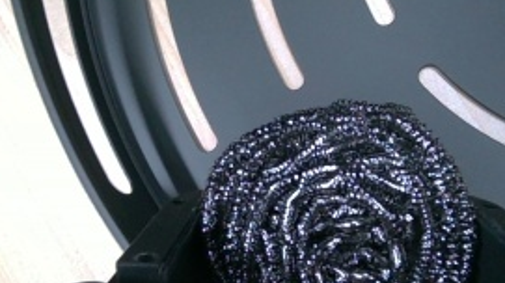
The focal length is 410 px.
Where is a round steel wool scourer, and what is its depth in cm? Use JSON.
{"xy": [340, 211], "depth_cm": 6.5}
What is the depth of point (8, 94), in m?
0.17
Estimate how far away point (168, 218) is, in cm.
8.2
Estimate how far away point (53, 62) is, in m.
0.12
